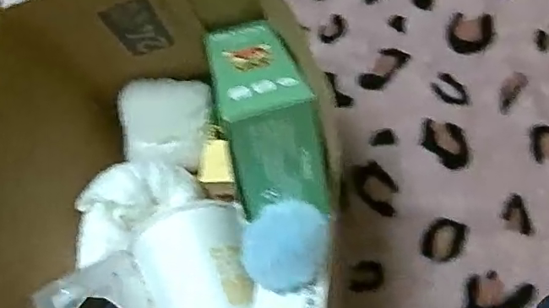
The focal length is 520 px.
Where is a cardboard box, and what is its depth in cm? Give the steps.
Pixel: (260, 93)
Edges: (222, 129), (316, 113)
Size in pixels = sqrt((316 - 222)^2 + (129 - 113)^2) = 95 px
Actual size ≈ 4.1 cm
Depth = focal length * actual size / size in pixels = 520 * 4.1 / 95 = 22.4 cm
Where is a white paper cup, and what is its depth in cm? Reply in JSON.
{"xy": [185, 252], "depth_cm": 25.3}
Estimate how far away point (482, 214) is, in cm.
31.9
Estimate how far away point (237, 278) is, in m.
0.25
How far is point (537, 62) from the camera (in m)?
0.35
